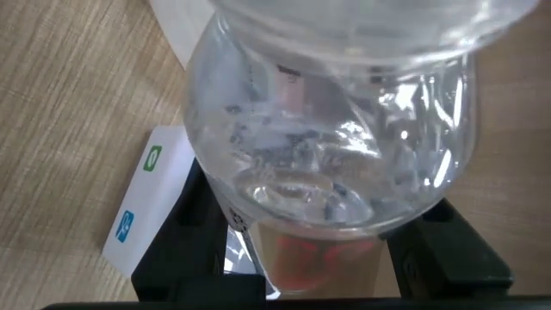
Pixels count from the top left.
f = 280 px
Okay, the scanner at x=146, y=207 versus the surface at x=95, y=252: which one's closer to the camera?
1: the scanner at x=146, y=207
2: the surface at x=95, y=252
1: the scanner at x=146, y=207
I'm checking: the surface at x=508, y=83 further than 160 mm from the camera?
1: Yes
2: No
1: Yes
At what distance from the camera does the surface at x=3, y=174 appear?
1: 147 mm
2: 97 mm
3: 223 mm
1: 147 mm
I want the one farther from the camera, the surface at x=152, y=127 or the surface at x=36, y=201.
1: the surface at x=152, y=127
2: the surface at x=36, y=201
1: the surface at x=152, y=127
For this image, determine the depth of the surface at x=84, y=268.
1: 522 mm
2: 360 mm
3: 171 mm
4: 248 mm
3: 171 mm
